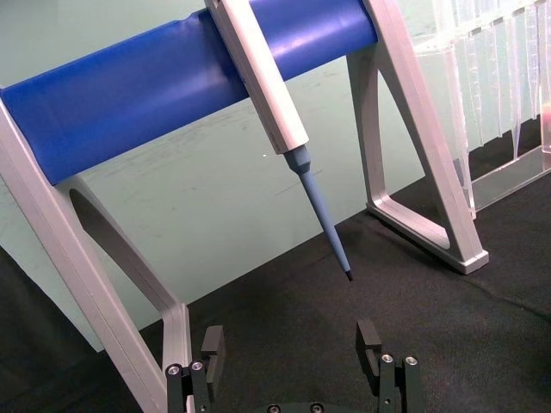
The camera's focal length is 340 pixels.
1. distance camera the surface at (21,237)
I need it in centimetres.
about 58.0 centimetres
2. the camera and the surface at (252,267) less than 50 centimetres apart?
no
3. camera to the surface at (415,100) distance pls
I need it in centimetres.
about 26.6 centimetres
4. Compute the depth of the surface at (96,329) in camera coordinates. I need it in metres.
about 0.243 metres
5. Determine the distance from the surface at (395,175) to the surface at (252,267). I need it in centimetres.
about 41.4 centimetres
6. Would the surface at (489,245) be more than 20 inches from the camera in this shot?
no
